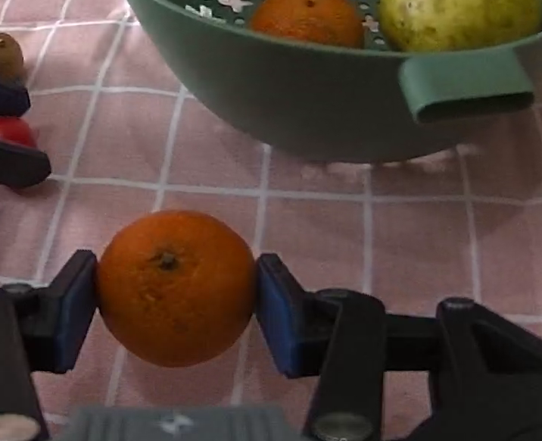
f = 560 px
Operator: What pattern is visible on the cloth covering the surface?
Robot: The cloth has a grid pattern of pale lines on a pink background.
Operator: Find the distance between pixel (341, 41) and the camera. (Unit: mm)
Robot: 207 millimeters.
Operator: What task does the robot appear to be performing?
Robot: The robot appears to be moving fruit between the table and a green colander.
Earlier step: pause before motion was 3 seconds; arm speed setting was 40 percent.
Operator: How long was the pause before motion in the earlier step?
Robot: The pause before motion was 3 seconds.
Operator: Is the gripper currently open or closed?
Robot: The gripper is closed around an orange fruit.
Operator: Pixel (449, 384) and the dark stem scar at pixel (166, 261): how much farther off is the second one in mm?
Robot: 51 millimeters.
Operator: Need the closer of pixel (13, 333) and the pink checked tablecloth at pixel (414, 227) to the camera.
Robot: Pixel (13, 333).
Operator: Where along the depth axis is pixel (470, 98), counting from the camera in mm?
Robot: 125 millimeters.
